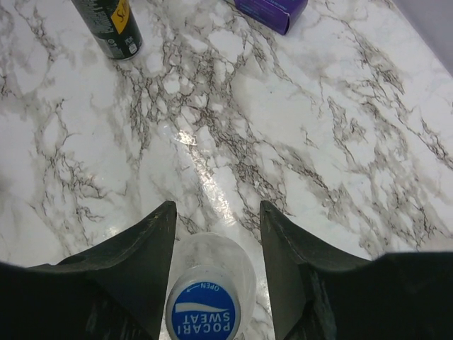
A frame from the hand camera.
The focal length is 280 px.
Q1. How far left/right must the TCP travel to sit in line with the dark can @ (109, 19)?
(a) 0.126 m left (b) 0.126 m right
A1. (a)

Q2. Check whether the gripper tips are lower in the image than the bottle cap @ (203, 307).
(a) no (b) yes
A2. (a)

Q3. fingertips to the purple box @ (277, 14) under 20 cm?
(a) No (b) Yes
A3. (a)

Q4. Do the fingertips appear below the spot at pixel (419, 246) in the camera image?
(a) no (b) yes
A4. (a)

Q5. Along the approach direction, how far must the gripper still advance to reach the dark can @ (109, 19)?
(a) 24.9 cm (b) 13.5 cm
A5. (a)

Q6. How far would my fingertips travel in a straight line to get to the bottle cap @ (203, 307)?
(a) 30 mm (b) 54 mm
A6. (b)

